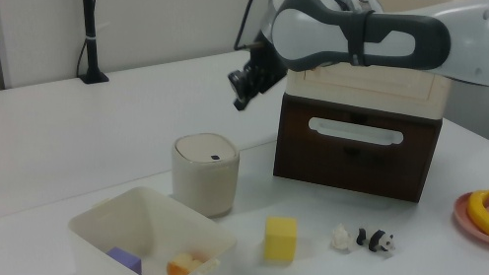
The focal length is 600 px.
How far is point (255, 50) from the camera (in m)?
0.990
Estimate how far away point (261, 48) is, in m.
0.978
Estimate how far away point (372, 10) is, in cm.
84.9
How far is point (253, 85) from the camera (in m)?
1.046
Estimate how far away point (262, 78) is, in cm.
102.9
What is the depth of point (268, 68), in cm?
99.4
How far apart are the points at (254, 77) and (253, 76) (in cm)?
0.5
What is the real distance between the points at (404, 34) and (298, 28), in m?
0.147
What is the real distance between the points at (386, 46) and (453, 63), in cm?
8.0
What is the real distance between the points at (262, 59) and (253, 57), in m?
0.019
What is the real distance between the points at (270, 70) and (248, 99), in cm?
10.4
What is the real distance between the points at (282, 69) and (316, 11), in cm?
23.0
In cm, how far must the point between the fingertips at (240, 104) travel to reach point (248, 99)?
3.3
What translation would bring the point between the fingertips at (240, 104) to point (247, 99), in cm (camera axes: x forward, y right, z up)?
-3.0, 1.5, 0.6
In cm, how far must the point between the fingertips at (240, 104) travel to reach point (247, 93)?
5.4
